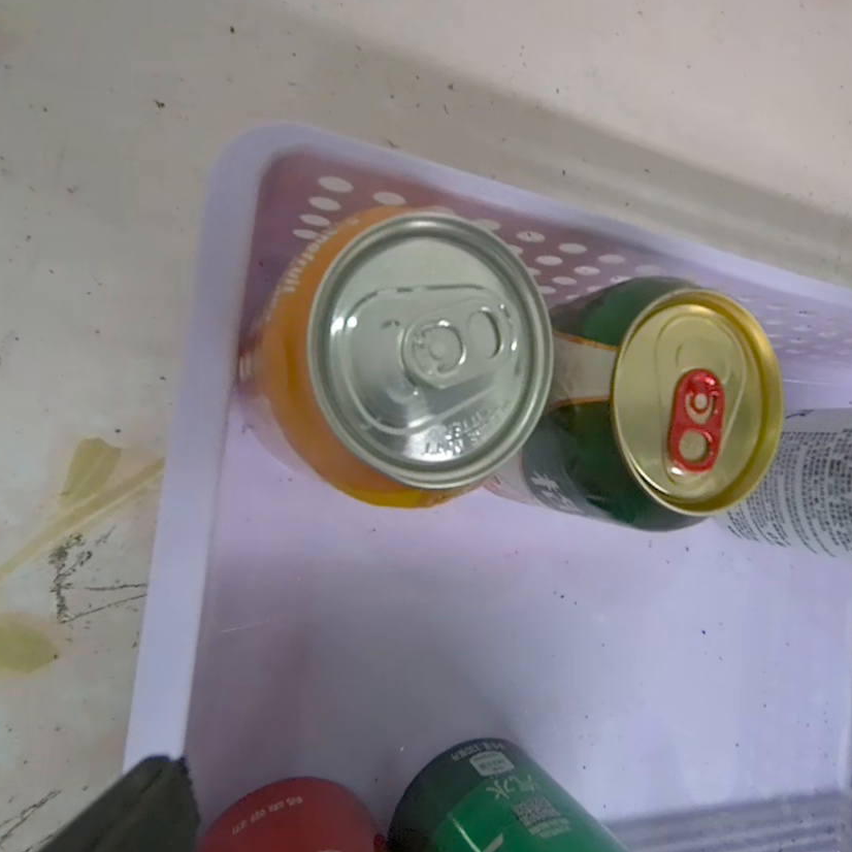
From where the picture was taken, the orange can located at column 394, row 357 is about 5.7 in away.
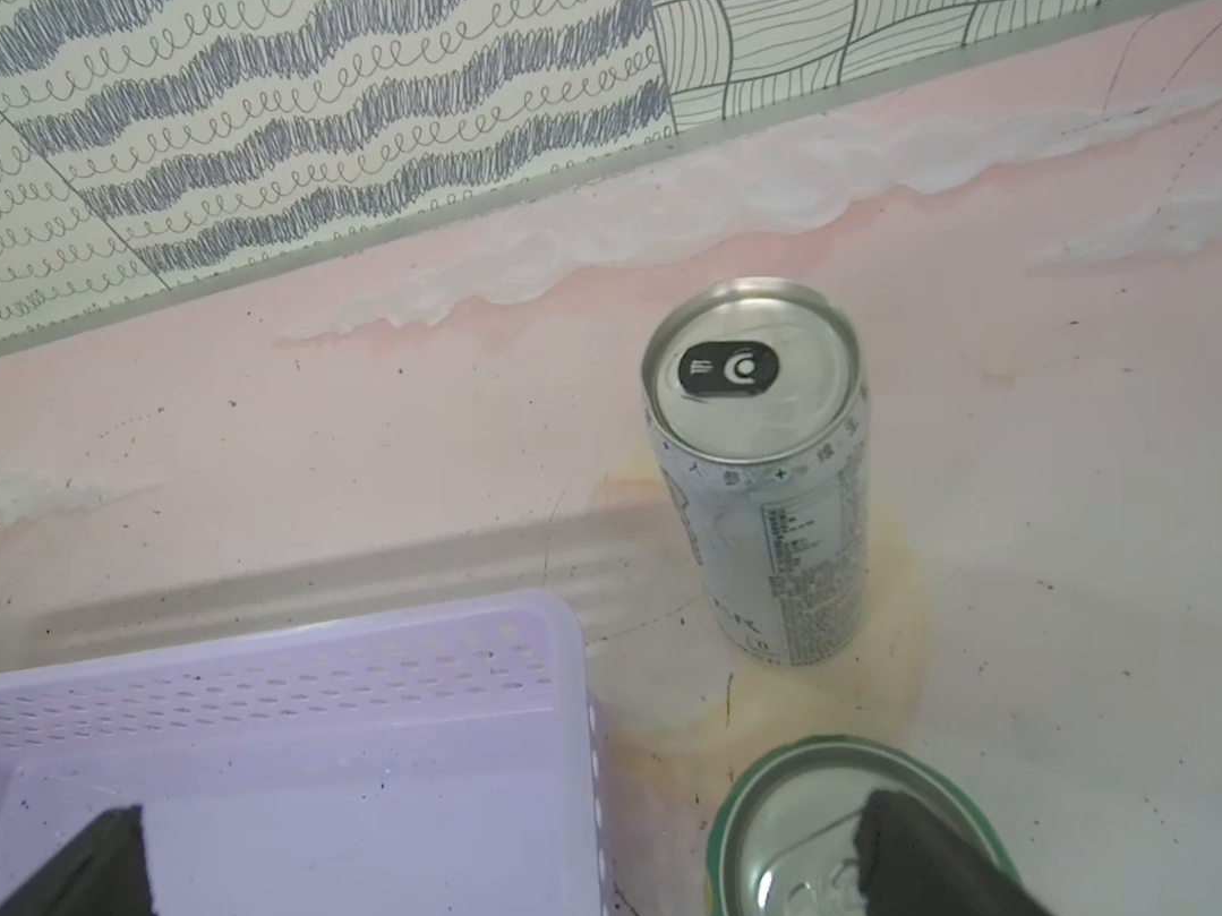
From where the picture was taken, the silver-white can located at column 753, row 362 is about 7.7 in away.
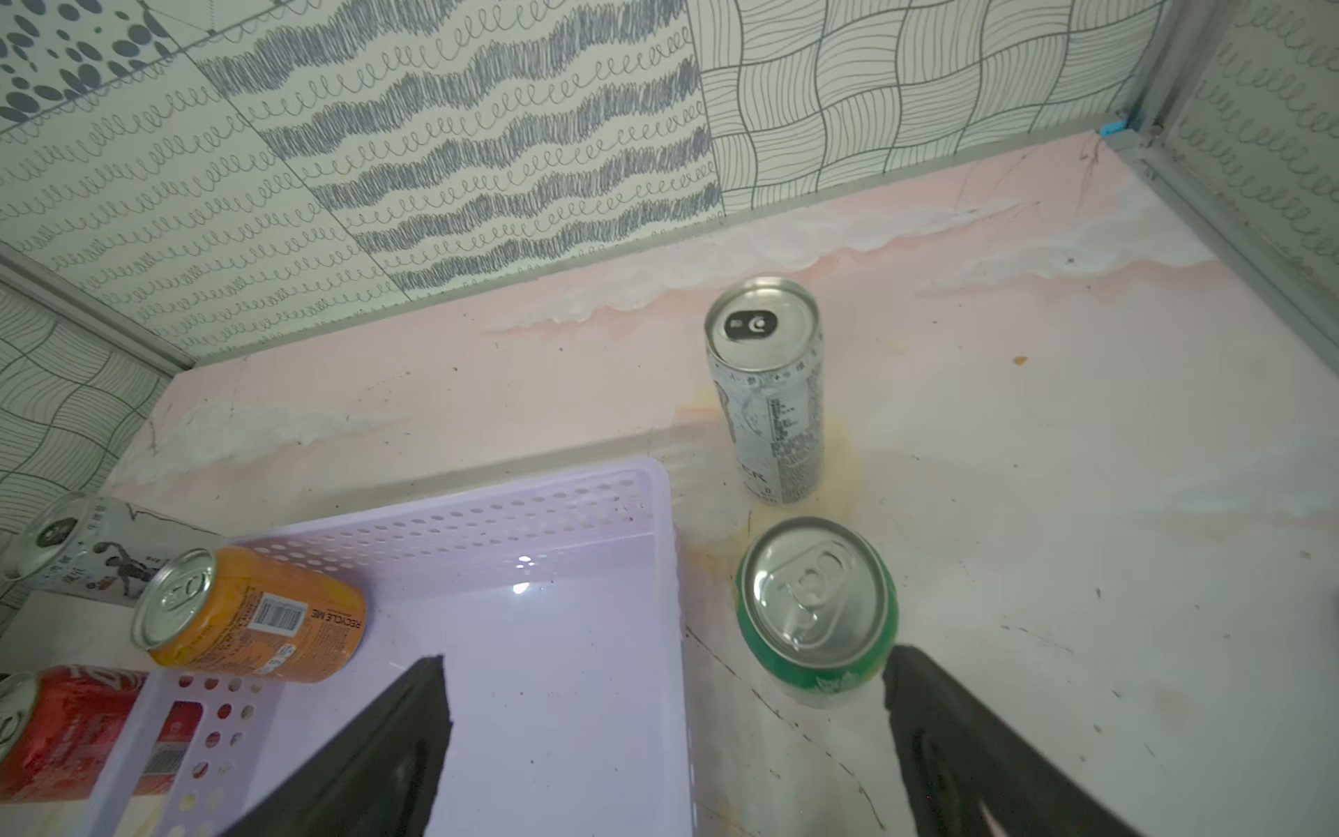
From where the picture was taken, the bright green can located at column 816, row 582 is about 7.3 in away.
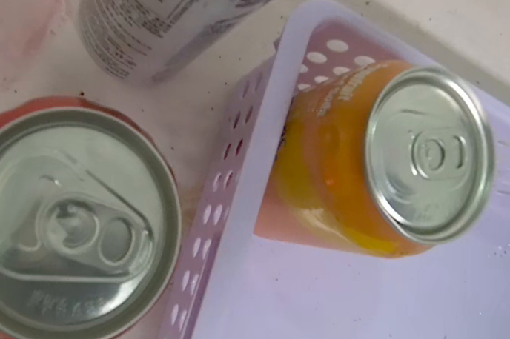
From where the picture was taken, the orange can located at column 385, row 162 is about 6.2 in away.
